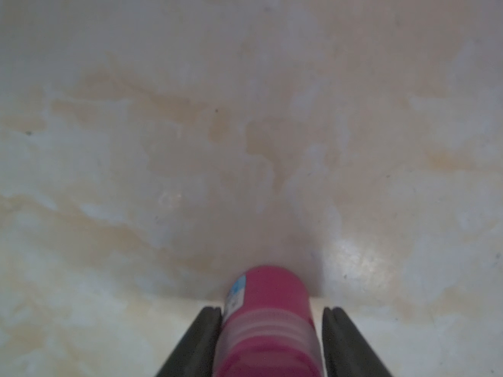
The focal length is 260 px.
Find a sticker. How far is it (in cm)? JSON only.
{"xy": [234, 299], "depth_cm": 8.8}
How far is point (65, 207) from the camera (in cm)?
9.0
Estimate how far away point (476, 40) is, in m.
0.078
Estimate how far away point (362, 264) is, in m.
0.097
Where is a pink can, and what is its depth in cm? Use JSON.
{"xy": [267, 350], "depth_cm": 6.8}
